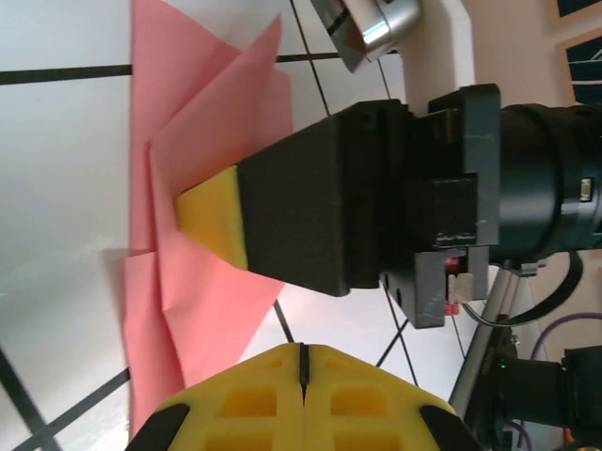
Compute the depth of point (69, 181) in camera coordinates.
approx. 12.0 centimetres
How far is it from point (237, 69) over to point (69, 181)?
approx. 10.0 centimetres
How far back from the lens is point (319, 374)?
approx. 7.5 centimetres
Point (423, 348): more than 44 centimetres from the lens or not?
nope
